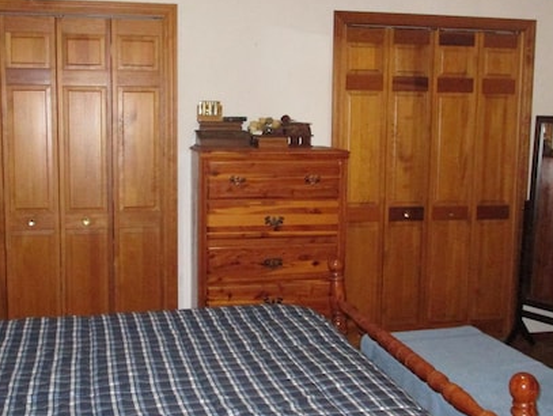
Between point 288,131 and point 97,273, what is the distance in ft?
4.55

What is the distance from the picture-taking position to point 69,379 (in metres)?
2.17

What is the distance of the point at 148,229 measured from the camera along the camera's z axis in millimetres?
4150

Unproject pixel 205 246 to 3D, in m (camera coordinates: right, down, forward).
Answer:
(-0.36, 0.20, 3.65)

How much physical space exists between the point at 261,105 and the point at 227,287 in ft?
3.78

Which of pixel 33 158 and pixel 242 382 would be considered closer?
pixel 242 382

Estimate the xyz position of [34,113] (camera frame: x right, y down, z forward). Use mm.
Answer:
(-1356, -529, 3944)

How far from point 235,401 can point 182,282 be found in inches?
88.8

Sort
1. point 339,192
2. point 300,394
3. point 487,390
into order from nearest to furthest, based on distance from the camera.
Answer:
point 300,394
point 487,390
point 339,192

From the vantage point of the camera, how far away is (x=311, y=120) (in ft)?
14.1

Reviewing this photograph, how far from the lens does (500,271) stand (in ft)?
15.6

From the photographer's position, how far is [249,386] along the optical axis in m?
2.11

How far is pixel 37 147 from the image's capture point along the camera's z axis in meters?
3.97

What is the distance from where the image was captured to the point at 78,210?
13.3 ft

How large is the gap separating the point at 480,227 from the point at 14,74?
3013mm

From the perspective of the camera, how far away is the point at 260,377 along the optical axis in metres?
2.19

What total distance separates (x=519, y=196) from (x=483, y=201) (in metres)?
0.26

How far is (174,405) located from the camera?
1980 mm

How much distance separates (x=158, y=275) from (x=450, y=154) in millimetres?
1988

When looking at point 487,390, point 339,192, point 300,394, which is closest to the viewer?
point 300,394

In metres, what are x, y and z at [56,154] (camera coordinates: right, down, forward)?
(-1.25, -0.30, 3.99)

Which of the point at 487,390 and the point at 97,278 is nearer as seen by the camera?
the point at 487,390
